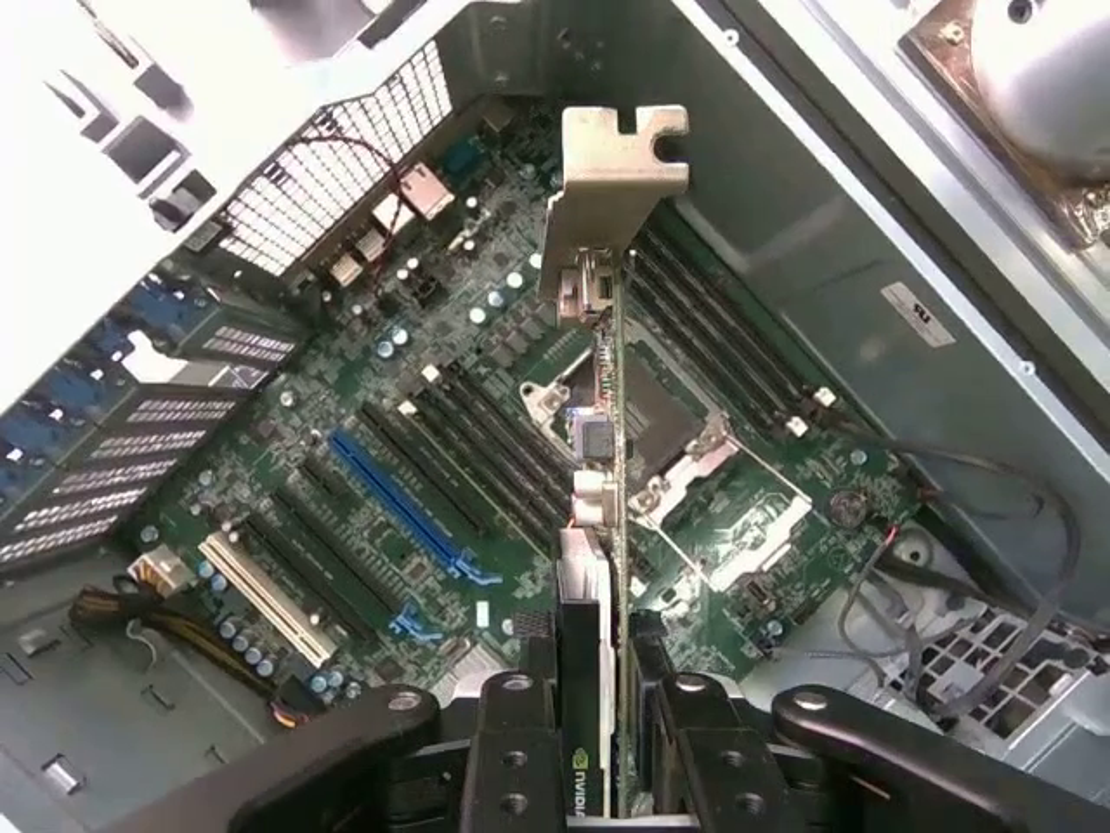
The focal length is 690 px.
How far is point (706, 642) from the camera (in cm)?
36.0
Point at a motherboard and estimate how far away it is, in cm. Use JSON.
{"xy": [368, 524], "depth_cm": 35.2}
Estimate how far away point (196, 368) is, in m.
0.27
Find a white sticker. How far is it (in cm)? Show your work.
Location: (920, 316)
Edge pixels: (889, 285), (945, 345)
Apparent size = sqrt((945 - 889)^2 + (345 - 285)^2) = 82 px
Physical size: about 3.0 cm
Depth = focal length * physical size / apparent size = 690 * 3.0 / 82 = 25.2 cm
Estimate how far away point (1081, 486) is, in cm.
23.6
